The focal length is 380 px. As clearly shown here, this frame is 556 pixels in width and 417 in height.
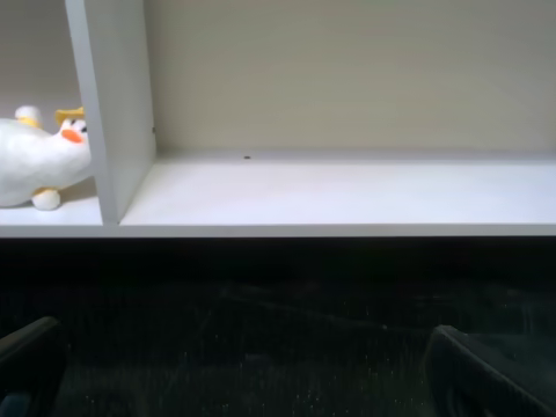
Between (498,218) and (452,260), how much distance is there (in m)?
0.111

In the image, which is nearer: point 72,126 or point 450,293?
point 72,126

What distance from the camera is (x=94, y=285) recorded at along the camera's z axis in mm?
368

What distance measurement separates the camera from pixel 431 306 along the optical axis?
37.3cm

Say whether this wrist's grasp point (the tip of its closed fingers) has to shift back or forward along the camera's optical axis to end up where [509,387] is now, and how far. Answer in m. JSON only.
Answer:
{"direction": "back", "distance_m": 0.026}

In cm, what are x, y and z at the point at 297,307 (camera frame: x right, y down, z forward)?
(1.7, 9.3, 35.9)

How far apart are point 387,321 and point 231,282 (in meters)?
0.154

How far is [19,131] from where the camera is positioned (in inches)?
11.81

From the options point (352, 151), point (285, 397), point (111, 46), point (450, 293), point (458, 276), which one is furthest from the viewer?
point (352, 151)

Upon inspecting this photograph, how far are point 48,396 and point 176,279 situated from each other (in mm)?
307

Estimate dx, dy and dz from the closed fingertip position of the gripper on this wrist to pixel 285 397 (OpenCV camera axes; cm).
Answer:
(1.3, 10.4, 17.3)

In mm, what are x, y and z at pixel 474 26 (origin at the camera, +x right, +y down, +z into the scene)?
(221, -207, 450)

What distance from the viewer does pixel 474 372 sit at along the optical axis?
0.266 ft

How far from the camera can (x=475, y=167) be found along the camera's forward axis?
1.508 feet

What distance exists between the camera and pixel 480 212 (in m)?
0.354

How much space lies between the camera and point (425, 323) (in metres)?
0.351

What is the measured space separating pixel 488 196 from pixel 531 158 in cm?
16.4

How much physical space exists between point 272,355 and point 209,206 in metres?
0.138

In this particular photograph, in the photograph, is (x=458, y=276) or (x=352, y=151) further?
(x=352, y=151)

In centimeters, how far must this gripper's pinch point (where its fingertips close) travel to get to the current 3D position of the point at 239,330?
24.2

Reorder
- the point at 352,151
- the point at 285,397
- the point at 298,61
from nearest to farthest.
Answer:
1. the point at 285,397
2. the point at 298,61
3. the point at 352,151

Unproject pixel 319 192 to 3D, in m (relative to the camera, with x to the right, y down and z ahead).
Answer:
(0.039, -0.015, 0.377)

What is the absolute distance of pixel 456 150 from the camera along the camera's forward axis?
20.26 inches

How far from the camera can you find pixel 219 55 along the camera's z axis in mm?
434

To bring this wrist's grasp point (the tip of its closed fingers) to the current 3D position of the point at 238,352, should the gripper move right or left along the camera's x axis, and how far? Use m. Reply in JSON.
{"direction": "left", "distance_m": 0.025}

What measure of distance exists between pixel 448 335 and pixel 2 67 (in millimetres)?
494

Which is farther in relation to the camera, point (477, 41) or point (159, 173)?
point (477, 41)
